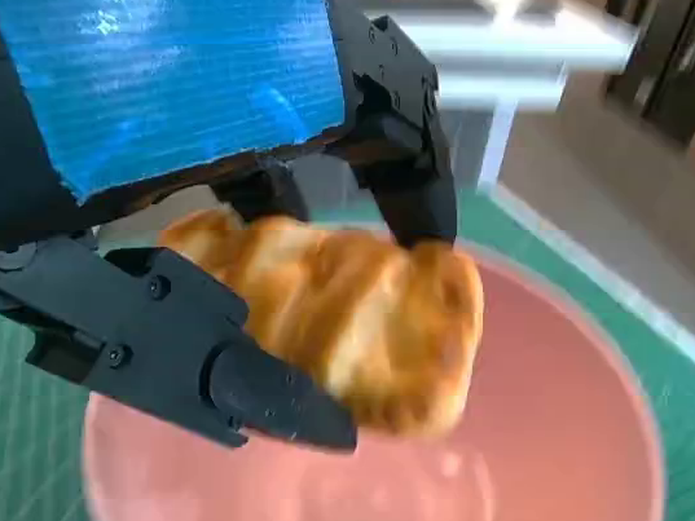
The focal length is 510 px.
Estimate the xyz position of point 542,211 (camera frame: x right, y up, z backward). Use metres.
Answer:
(0.751, 0.188, -1.937)

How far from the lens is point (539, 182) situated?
6.976 feet

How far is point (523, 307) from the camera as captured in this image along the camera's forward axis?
0.243 m

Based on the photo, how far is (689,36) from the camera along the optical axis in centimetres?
240.8

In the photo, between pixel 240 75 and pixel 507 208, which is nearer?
pixel 240 75

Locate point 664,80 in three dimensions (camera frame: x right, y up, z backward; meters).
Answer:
(1.611, 0.914, -2.550)

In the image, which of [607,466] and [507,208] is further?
[507,208]

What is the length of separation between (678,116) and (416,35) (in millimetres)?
2217

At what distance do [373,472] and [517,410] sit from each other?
7.6 cm

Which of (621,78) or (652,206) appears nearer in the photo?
(652,206)

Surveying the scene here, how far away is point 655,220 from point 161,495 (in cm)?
218.2

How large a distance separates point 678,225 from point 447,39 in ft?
5.076

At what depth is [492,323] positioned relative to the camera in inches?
9.90

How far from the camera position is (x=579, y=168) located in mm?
2276

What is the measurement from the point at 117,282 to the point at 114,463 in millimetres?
106

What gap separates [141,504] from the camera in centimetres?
15.7

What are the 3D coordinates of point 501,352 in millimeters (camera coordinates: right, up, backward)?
(76, -46, -249)

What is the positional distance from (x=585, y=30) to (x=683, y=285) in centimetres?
108.8

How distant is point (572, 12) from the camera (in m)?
1.032

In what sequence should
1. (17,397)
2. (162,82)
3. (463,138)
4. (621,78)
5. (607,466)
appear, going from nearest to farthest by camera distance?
(162,82) < (607,466) < (17,397) < (463,138) < (621,78)

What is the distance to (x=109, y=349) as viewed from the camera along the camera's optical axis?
0.075m

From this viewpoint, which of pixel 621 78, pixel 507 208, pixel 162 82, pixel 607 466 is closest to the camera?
pixel 162 82

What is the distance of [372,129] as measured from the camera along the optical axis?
0.357 ft
